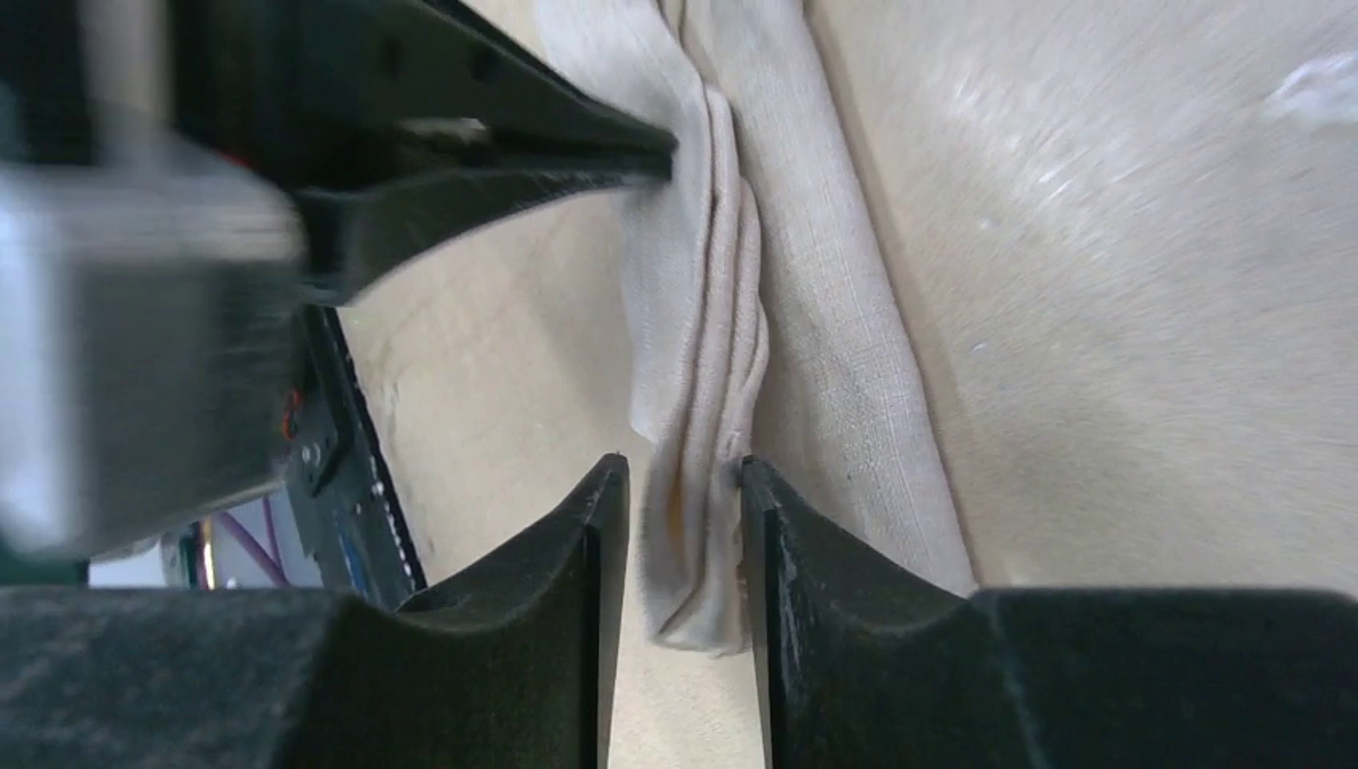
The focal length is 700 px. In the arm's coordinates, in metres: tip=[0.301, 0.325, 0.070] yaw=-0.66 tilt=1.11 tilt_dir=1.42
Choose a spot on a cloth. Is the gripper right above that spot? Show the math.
Cloth: pixel (841, 431)
Spot straight below the gripper: (830, 452)
Gap right in the image: about 0.004 m
Gap up in the image: about 0.006 m
Image right, in the arm's axes = (cos(yaw), sin(yaw)) = (cos(-0.66), sin(-0.66)) = (0.790, -0.613)
Image up, in the arm's axes = (-sin(yaw), cos(yaw)) = (0.613, 0.790)
Move = gap right * image right + gap up * image up = 0.004 * (0.790, -0.613) + 0.006 * (0.613, 0.790) = (0.007, 0.002) m
New position = tip + move = (0.301, 0.325) + (0.007, 0.002) = (0.308, 0.327) m
Distance to move = sqrt(0.007^2 + 0.002^2) = 0.007 m
Lined up (within 0.02 m)? 0.007 < 0.02, so yes
